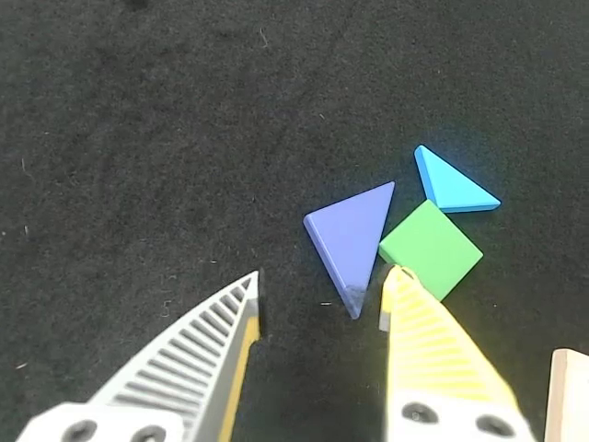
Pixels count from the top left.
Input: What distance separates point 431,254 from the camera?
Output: The camera is 18.2 centimetres from point 431,254.
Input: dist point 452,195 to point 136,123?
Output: That's roughly 14.9 centimetres.
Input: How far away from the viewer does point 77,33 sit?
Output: It's 20.4 centimetres away.
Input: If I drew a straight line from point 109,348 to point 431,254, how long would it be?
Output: Roughly 13.5 centimetres in a straight line.
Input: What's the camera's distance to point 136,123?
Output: 19.2 centimetres, roughly.
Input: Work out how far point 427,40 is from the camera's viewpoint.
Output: The camera is 24.0 centimetres from point 427,40.
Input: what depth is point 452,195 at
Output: 19.5 centimetres.
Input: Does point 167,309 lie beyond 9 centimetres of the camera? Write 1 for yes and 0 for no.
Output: 1
